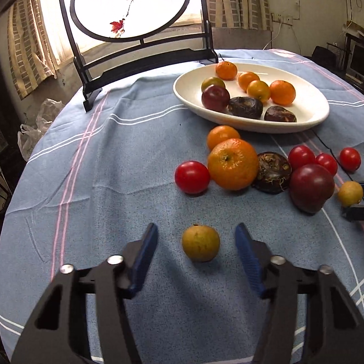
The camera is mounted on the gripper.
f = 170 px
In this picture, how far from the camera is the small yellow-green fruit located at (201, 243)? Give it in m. ~0.105 meters
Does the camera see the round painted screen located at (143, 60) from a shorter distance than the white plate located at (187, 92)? nope
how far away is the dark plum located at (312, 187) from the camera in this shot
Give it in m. ~0.103 meters
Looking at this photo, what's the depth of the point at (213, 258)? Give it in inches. ~4.5 inches
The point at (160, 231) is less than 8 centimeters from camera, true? nope
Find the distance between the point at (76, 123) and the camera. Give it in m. ~0.304 meters
